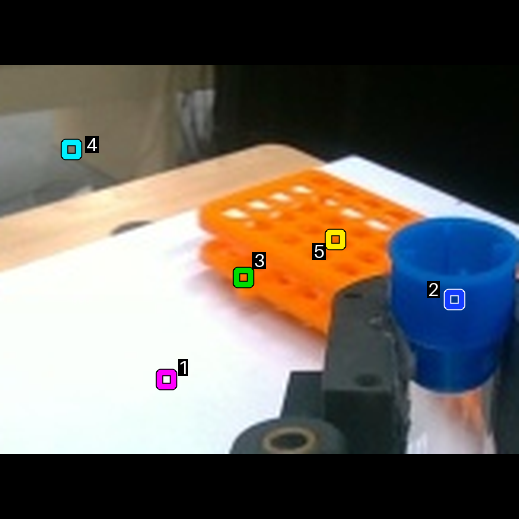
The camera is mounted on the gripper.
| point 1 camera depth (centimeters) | 38.0 |
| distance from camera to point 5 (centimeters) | 43.7 |
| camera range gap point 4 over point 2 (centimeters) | 222.6 |
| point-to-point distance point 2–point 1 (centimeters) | 30.7 |
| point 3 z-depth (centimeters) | 44.1 |
